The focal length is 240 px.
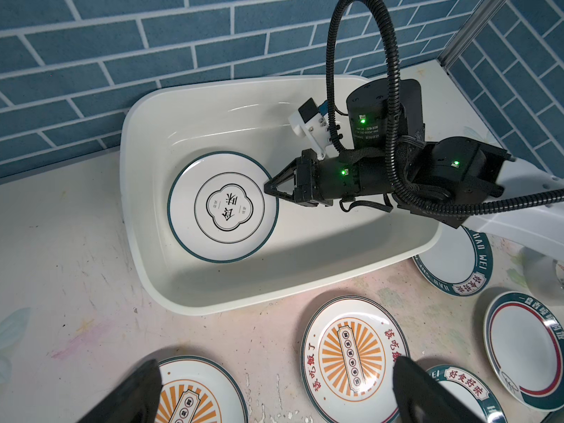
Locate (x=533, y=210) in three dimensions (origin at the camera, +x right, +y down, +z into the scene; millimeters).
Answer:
(220, 0, 215)

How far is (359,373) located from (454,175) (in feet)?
0.971

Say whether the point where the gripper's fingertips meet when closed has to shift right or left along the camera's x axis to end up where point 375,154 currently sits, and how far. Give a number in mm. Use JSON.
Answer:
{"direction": "right", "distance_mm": 106}

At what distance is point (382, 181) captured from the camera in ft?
0.927

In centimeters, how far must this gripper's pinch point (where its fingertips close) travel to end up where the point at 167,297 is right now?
23.6

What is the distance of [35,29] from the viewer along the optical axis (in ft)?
0.895

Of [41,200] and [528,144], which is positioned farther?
[528,144]

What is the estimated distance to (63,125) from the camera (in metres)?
0.370

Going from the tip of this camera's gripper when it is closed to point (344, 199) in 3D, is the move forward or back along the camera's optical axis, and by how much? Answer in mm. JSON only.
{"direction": "forward", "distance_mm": 233}

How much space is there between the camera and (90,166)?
39.8 cm

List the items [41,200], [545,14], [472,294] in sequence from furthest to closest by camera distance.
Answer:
1. [545,14]
2. [472,294]
3. [41,200]

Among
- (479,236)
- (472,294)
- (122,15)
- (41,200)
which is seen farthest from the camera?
(479,236)

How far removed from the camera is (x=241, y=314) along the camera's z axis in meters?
0.358

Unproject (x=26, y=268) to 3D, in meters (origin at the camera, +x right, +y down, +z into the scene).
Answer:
(-0.373, 0.077, 0.328)

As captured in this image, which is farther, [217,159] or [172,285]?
[217,159]

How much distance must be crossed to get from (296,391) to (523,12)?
0.881 m

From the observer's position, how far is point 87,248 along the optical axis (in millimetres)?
352

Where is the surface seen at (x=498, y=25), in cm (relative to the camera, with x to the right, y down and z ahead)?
(52.5, -41.8, 63.0)

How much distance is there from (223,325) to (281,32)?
458 millimetres

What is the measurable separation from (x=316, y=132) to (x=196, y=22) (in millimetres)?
219

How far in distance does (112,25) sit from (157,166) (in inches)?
6.76

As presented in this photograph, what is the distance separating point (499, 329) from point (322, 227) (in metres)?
0.373

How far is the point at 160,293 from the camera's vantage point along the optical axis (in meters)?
0.274

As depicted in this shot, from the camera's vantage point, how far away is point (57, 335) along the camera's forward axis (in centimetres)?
30.5

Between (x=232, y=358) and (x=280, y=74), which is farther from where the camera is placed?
(x=280, y=74)

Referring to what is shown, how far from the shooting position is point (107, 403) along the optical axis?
2.57 inches

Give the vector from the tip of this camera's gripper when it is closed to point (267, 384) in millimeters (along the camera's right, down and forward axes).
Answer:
(-18, 181, 241)
